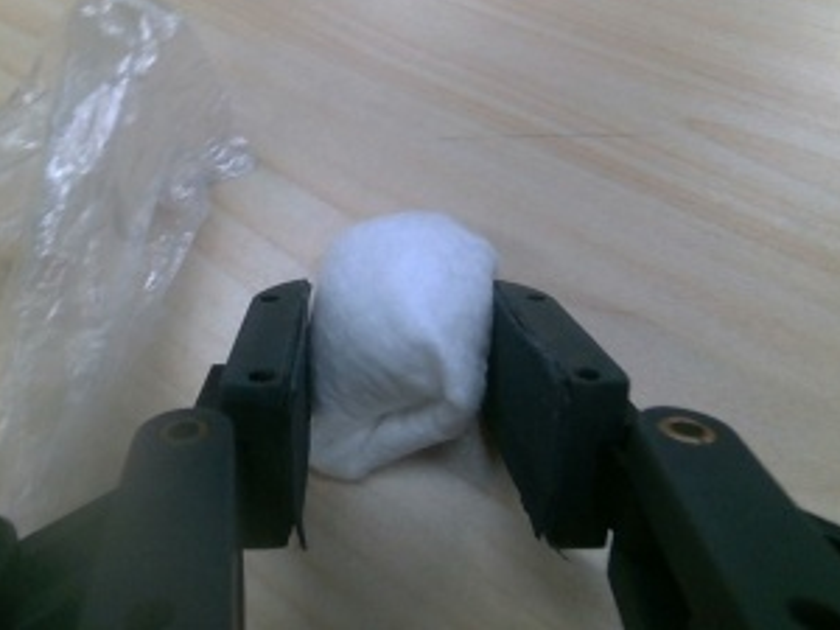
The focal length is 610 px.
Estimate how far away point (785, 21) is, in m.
0.14
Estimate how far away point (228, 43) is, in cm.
15.7
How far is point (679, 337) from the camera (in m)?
0.11
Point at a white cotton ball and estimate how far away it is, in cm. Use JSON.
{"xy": [404, 287], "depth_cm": 8.9}
